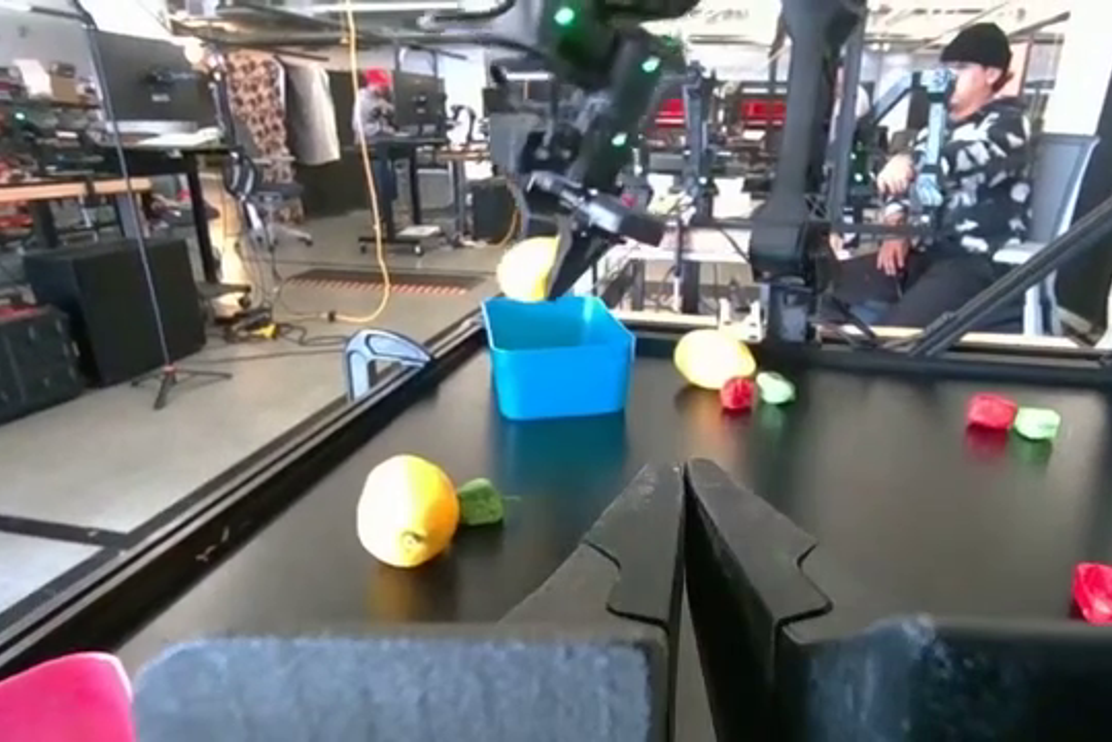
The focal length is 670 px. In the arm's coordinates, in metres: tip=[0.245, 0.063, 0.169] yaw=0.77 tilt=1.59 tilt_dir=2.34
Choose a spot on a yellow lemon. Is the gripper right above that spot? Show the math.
Yellow lemon: at (408, 512)
Where the gripper would land: below the image
Offset right in the image ~ -0.129 m
Offset up in the image ~ 0.217 m
Image right, in the arm's axes = (cos(yaw), sin(yaw)) = (cos(0.77), sin(0.77)) = (0.718, 0.696)
Image up, in the arm's axes = (-sin(yaw), cos(yaw)) = (-0.696, 0.718)
Move = offset right * image right + offset up * image up = -0.129 * (0.718, 0.696) + 0.217 * (-0.696, 0.718) = (-0.244, 0.066) m
New position = tip + move = (0.245, 0.063) + (-0.244, 0.066) = (0.001, 0.129) m
Length of the move = sqrt((-0.244)**2 + 0.066**2) = 0.253 m
Lined up (within 0.02 m)? 0.253 >= 0.02, so no
